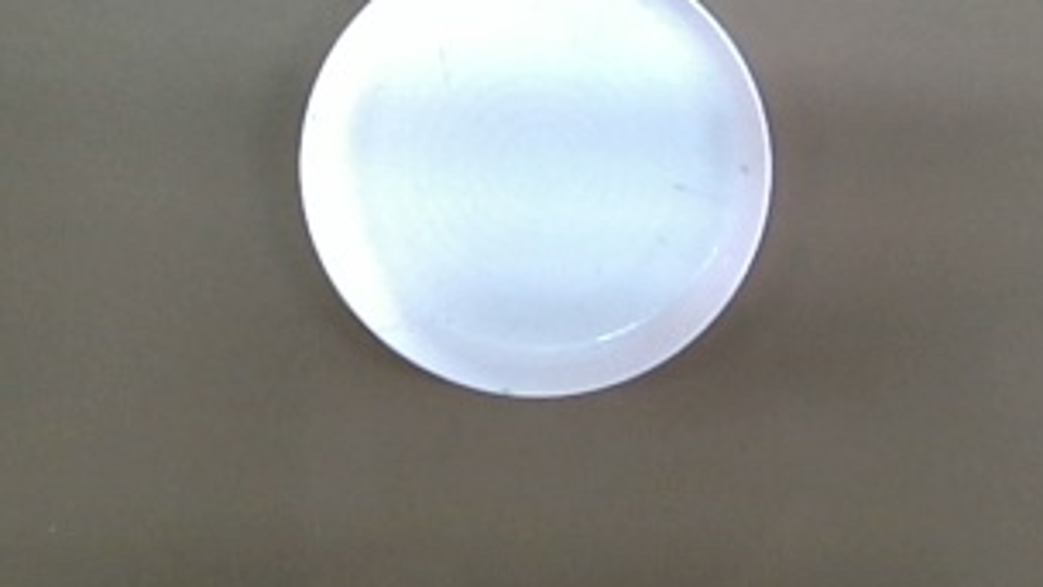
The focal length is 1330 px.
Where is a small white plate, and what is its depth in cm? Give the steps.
Location: (533, 145)
Edge pixels: (300, 168), (770, 168)
Span in the image = 770 - 300 = 470 px
True span ≈ 18.6 cm
Depth = focal length × true span / span in the image = 1330 × 18.6 / 470 = 52.6 cm
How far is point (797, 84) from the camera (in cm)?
53.5
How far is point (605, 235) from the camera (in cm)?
54.5
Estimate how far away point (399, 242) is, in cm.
54.4
